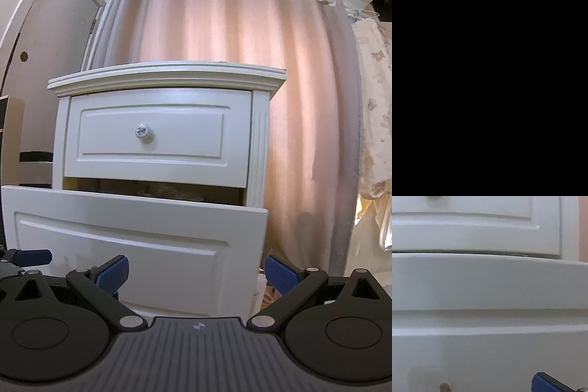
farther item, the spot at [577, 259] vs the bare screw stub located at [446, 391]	spot at [577, 259]
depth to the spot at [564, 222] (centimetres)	39
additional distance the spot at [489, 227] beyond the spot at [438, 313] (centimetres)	19
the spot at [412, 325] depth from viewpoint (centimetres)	16
